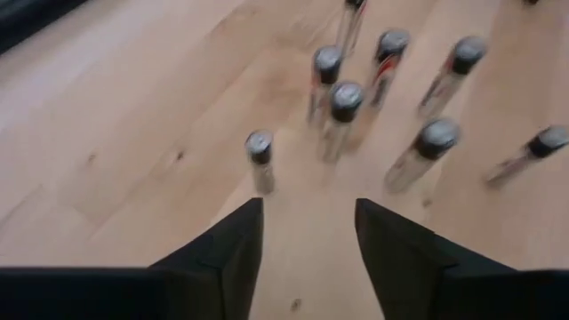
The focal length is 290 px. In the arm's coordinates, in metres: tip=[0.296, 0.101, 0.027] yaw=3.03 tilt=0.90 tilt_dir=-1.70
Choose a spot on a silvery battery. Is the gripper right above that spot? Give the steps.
Silvery battery: at (468, 52)
Going straight down, the gripper lands at: (306, 243)
Error right in the picture ≈ 0.080 m
Error up in the picture ≈ 0.078 m
Picture right, in the arm's axes = (cos(yaw), sin(yaw)) = (cos(3.03), sin(3.03)) = (-0.994, 0.111)
Picture up, in the arm's axes = (-sin(yaw), cos(yaw)) = (-0.111, -0.994)
Move = error right * picture right + error up * picture up = 0.080 * (-0.994, 0.111) + 0.078 * (-0.111, -0.994) = (-0.088, -0.069) m
Goal = tip + move = (0.296, 0.101) + (-0.088, -0.069) = (0.208, 0.032) m
Length of the move = sqrt((-0.088)^2 + (-0.069)^2) = 0.112 m
Lined up (within 0.02 m)? 0.112 >= 0.02, so no
